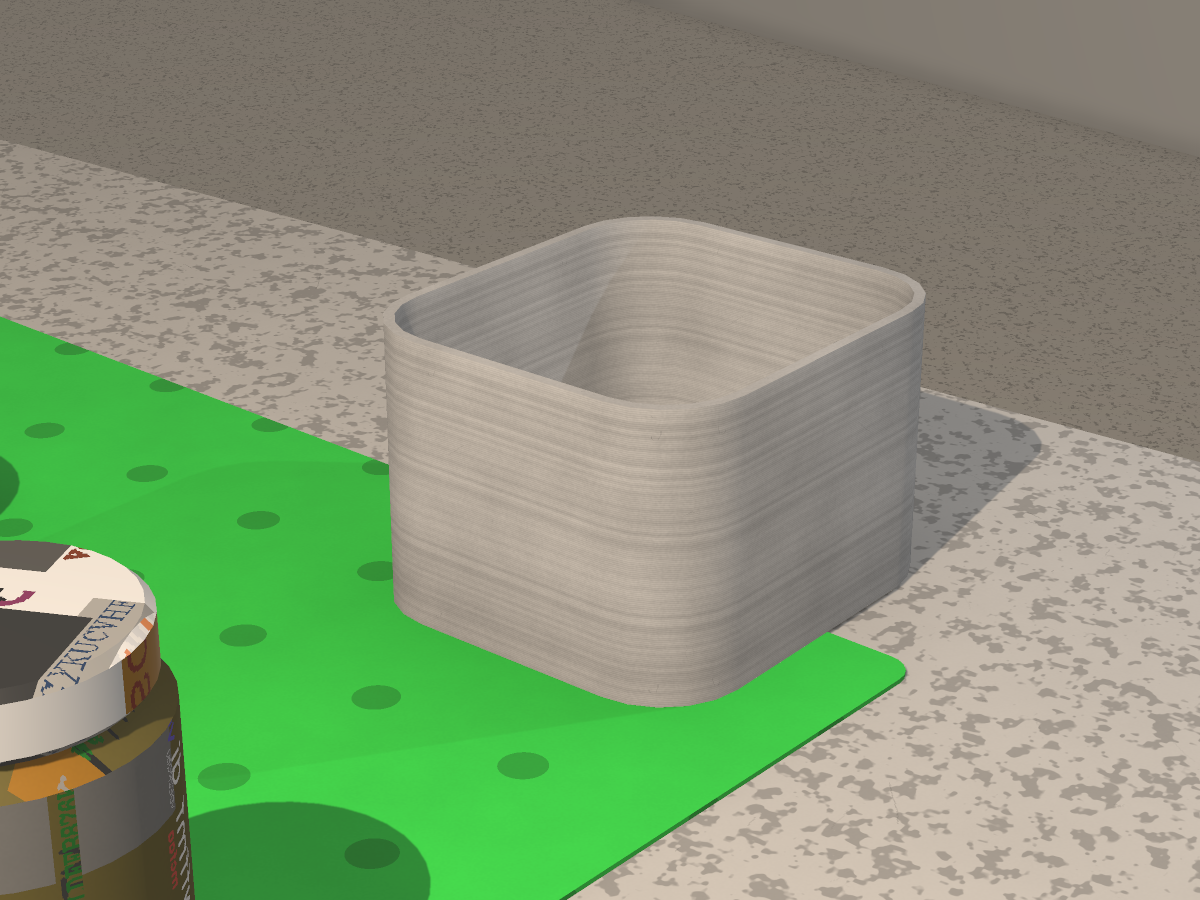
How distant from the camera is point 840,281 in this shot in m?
0.705

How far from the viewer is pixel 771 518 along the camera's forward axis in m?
0.635

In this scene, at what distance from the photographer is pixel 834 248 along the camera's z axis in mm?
3167

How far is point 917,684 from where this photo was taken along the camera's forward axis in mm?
650

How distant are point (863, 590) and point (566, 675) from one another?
93mm

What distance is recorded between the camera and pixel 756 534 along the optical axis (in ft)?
2.071

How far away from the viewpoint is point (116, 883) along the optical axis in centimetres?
43.6

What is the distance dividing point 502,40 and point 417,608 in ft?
11.690

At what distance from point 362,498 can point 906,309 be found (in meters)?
0.188

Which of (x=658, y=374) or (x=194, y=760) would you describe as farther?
(x=658, y=374)

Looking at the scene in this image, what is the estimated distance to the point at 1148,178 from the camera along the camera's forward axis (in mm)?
3445

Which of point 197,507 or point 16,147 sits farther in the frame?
point 16,147

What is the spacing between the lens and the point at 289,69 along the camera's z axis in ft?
13.073

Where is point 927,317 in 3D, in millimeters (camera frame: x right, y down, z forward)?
(395, -160, 2935)

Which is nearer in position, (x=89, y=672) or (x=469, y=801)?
(x=89, y=672)

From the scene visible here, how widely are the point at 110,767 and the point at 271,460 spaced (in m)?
0.357

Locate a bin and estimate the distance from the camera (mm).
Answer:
[652, 495], 611 mm

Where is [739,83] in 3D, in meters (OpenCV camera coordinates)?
(0.224, -0.588, 3.907)
